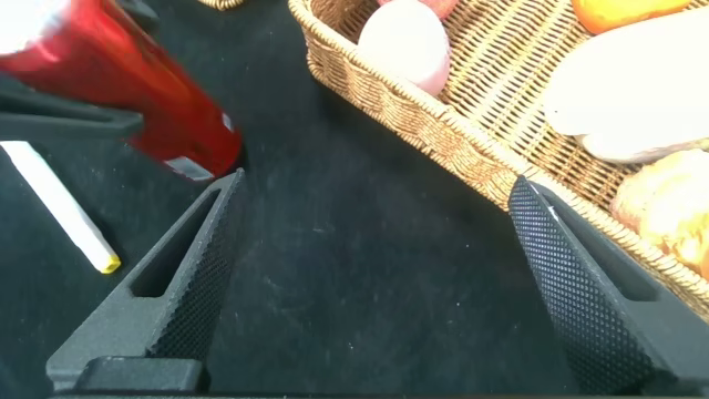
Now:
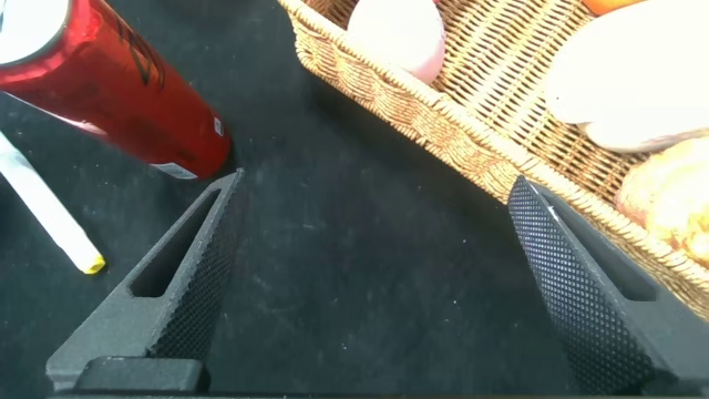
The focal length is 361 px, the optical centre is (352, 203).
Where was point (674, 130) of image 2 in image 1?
[665, 142]
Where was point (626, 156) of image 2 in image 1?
[620, 167]
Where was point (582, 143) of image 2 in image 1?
[579, 154]
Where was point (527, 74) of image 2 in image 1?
[527, 88]
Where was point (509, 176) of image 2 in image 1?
[510, 184]
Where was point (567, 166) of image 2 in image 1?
[565, 176]
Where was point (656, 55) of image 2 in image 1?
[647, 73]
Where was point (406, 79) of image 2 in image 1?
[414, 91]
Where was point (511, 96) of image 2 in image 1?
[512, 109]
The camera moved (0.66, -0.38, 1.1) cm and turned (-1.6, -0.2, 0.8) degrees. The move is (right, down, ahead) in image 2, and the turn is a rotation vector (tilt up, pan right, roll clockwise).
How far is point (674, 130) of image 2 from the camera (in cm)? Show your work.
Match in image 1: (665, 142)
Lens distortion: small
Without the rotation = (665, 142) rotated by (1.6, 0.2, -0.8) degrees = (668, 127)
Disparity in x = 668 − 674 = -6 px, too small to triangulate
Depth ≈ 19.3 cm
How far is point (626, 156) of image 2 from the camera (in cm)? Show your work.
Match in image 1: (620, 167)
Lens distortion: small
Without the rotation = (620, 167) rotated by (1.6, 0.2, -0.8) degrees = (622, 153)
Disparity in x = 622 − 626 = -4 px, too small to triangulate
Depth ≈ 23.8 cm
